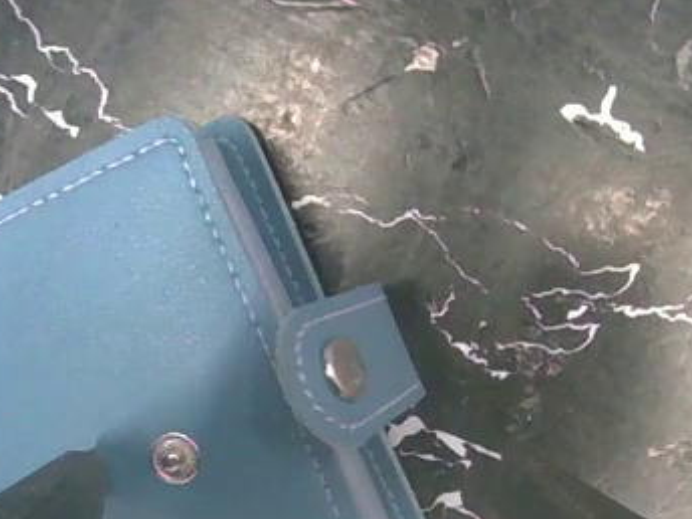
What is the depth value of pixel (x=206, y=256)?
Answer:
13.8 cm.
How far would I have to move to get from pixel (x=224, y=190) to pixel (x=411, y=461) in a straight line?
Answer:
6.8 cm.
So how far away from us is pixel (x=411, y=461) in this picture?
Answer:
17.2 cm.
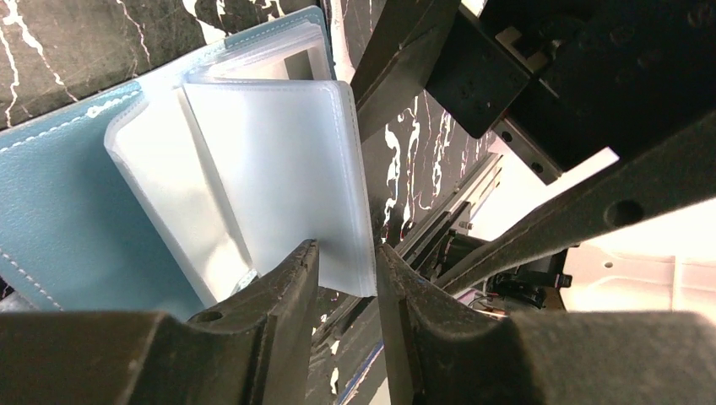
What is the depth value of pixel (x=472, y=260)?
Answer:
13.8 cm.
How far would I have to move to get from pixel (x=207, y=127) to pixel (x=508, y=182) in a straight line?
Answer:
64.6 cm.
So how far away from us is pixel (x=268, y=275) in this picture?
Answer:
10.5 cm.
